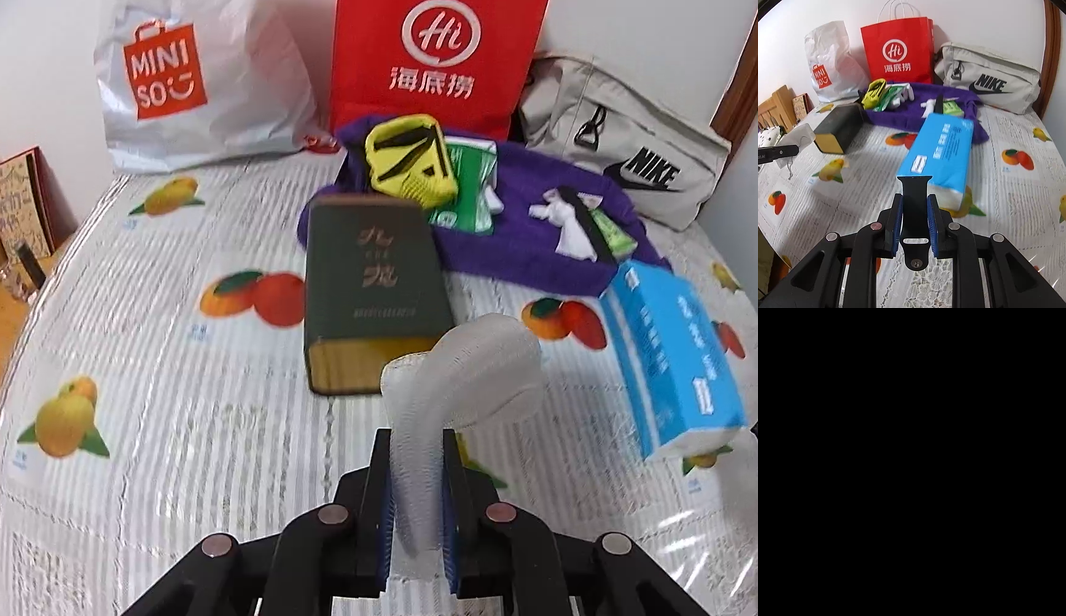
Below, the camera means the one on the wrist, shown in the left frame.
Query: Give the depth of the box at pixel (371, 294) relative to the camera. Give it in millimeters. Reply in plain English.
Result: 198mm or so.
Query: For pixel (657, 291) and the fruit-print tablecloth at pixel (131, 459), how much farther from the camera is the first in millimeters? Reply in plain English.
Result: About 61mm.
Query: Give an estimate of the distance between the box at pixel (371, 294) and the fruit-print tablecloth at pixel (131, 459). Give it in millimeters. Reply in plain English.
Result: About 178mm, straight-line.
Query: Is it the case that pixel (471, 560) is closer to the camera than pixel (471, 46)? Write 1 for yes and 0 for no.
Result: 1
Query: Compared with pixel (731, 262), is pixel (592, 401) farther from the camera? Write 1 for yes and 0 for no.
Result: 0
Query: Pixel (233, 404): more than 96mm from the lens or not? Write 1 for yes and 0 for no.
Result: 1
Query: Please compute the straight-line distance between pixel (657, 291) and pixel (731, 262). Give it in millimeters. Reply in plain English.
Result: Roughly 553mm in a straight line.
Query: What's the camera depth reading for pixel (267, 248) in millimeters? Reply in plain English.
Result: 304mm or so.
